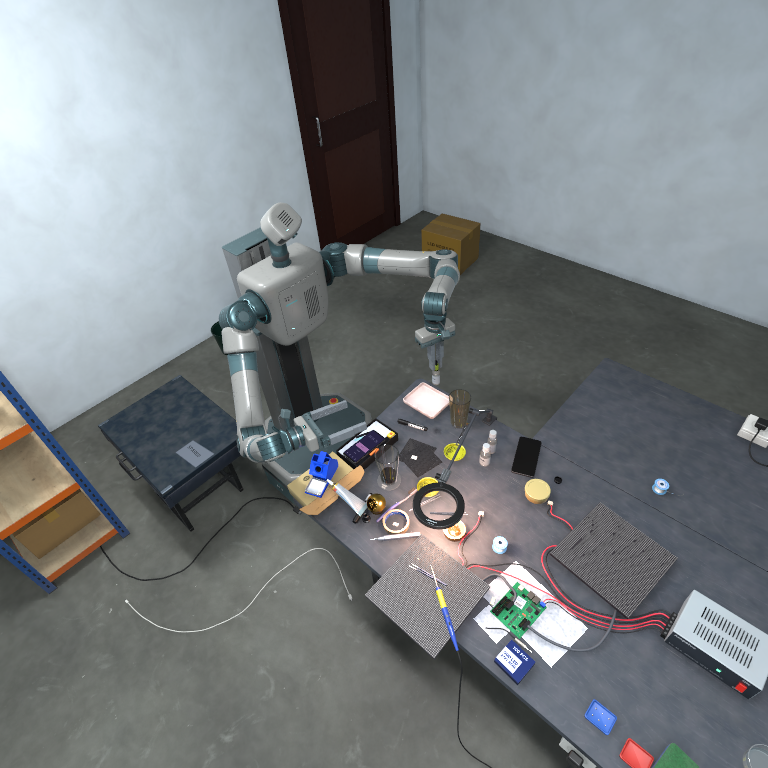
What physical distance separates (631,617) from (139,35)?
316.7 cm

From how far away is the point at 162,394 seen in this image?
7.914 feet

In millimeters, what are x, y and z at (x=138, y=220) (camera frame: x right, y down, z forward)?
(-1374, -915, 2901)

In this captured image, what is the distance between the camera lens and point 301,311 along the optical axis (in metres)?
1.936

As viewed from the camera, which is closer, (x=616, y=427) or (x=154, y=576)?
(x=616, y=427)

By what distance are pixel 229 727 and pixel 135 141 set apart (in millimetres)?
2756

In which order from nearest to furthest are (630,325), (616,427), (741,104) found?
(616,427), (741,104), (630,325)

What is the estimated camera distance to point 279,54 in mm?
3081

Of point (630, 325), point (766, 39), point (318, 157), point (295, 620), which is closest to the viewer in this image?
point (295, 620)

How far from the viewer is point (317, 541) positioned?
2437 mm

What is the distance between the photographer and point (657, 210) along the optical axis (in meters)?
3.351

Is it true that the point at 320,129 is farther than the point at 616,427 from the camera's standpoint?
Yes

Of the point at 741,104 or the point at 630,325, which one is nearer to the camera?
the point at 741,104

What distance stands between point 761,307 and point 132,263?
382.5cm

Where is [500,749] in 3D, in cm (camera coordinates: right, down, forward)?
(40.8, 127.9, 181.4)

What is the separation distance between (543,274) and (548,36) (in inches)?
59.20

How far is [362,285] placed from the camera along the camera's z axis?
3.946m

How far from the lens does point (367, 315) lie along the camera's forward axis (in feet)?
12.043

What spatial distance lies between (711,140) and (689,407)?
195.1cm

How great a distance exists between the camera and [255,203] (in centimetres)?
341.3

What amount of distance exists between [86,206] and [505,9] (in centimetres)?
281.2

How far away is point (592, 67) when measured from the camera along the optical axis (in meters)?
3.150

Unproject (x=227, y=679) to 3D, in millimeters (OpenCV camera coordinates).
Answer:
(-615, 1161, 2036)
